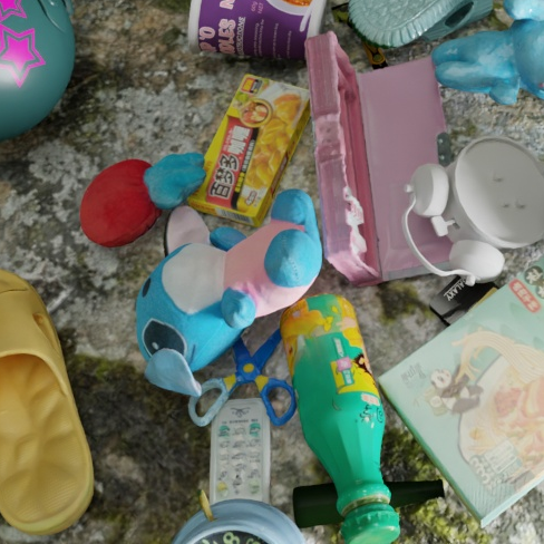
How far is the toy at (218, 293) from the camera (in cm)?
88.8
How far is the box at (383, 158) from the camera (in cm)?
95.5
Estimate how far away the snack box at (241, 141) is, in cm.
101.4
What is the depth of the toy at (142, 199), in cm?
96.9
